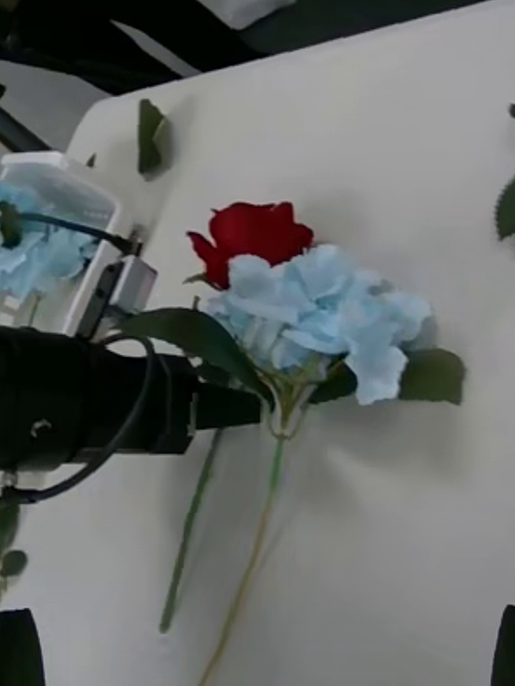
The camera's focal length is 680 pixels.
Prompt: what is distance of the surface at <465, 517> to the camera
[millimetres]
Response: around 338 mm

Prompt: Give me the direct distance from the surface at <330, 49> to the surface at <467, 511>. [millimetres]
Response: around 424 mm

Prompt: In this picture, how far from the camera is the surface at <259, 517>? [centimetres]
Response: around 45.3 cm

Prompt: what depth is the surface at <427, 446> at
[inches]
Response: around 14.5 in

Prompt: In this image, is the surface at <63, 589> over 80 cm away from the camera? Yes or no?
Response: no

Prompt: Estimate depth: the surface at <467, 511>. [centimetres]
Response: around 33.8 cm

